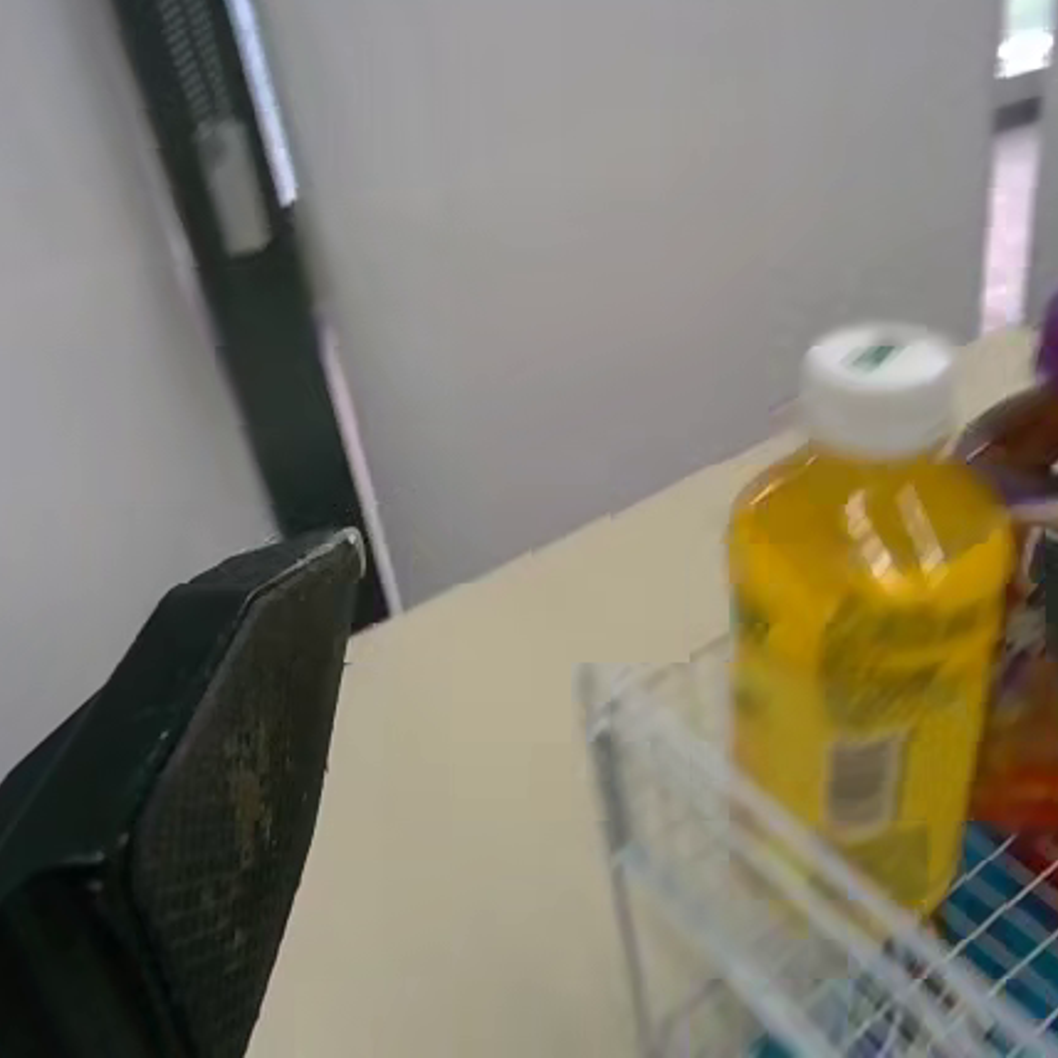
Question: How far from the camera would you say the white screw cap at [876, 379] is?
Answer: Depth: 7.7 inches.

Question: With the gripper opened to 0.8 inches, will the white screw cap at [876, 379] fit between the fingers?
Answer: No.

